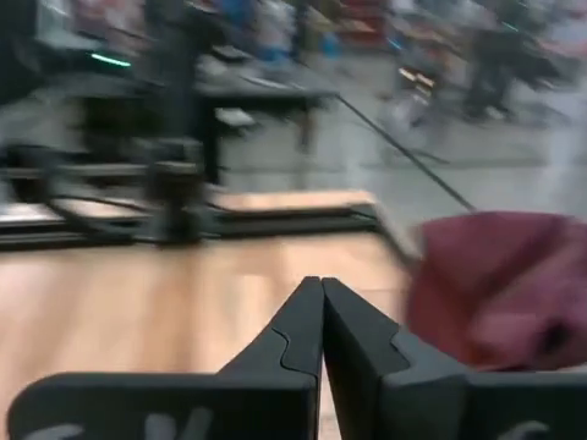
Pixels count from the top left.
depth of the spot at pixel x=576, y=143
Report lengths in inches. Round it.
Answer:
153 in
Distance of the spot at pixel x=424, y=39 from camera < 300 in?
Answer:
yes
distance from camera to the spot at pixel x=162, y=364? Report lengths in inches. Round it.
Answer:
18 in
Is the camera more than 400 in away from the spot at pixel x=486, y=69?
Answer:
no
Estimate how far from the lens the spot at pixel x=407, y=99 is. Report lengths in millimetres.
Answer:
3483 mm
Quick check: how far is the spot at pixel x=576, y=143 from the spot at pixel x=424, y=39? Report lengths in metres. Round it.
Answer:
1.82 m
